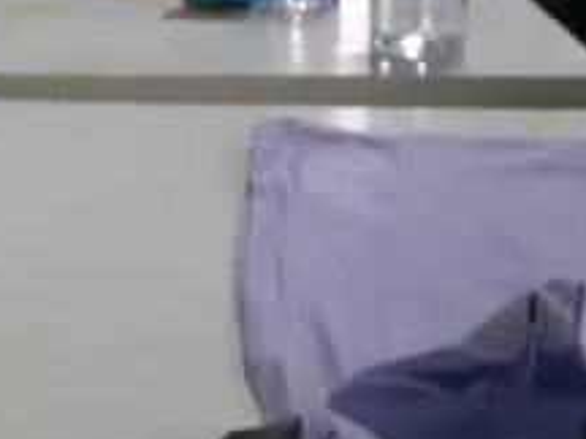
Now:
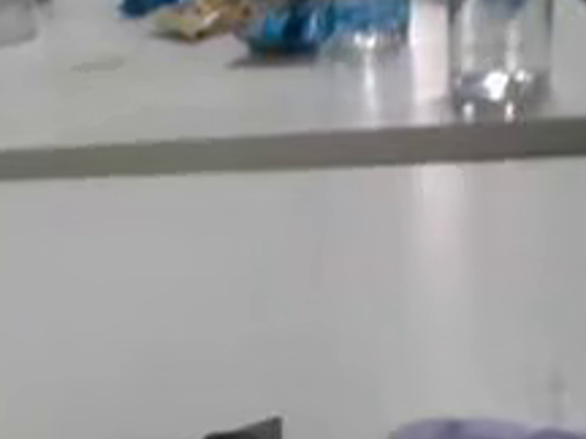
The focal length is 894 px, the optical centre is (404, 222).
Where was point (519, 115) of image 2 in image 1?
[431, 72]
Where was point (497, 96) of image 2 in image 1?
[413, 55]
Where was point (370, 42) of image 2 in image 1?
[301, 4]
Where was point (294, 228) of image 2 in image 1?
[205, 154]
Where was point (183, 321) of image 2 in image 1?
[90, 224]
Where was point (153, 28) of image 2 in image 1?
out of view
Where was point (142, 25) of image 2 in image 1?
out of view
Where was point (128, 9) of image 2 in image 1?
out of view
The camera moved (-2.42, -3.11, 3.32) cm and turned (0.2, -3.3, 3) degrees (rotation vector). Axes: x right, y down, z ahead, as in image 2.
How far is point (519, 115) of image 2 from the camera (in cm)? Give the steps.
Same point in image 1: (431, 72)
Lens distortion: small
Without the rotation = (431, 72) rotated by (-0.2, 3.3, -3) degrees = (475, 72)
Parallax in x = 475 - 519 = -44 px
Pixels from centre = 475 - 404 = 71 px
Depth = (focal length * move right - pixels from centre * move ahead) / parallax = (894 * (-2.42) - 71 * 3.32) / (-44) = (-2163.48 - 235.72) / (-44) = -2399.2 / (-44) = 54.5 cm
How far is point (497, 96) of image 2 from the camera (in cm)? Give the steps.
Same point in image 1: (413, 55)
Lens distortion: small
Without the rotation = (413, 55) rotated by (-0.2, 3.3, -3) degrees = (456, 56)
Parallax in x = 456 - 497 = -41 px
Pixels from centre = 456 - 404 = 52 px
Depth = (focal length * move right - pixels from centre * move ahead) / parallax = (894 * (-2.42) - 52 * 3.32) / (-41) = (-2163.48 - 172.64) / (-41) = -2336.12 / (-41) = 57.0 cm
